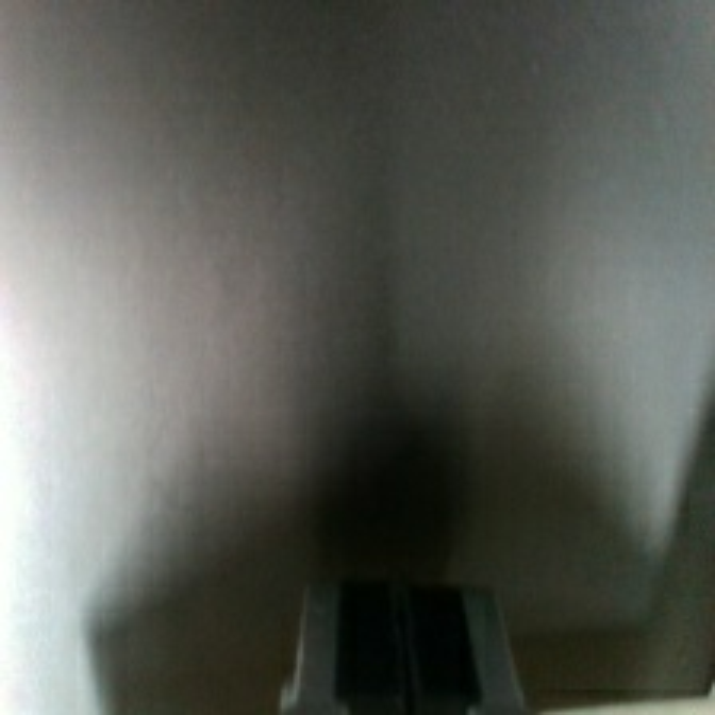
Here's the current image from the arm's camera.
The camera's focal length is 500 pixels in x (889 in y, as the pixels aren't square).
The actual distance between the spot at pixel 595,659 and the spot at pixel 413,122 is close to 5.9 cm.
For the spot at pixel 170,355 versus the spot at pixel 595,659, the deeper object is the spot at pixel 595,659.
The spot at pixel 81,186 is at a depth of 6.2 cm.
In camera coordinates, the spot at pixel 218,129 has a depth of 6.0 cm.
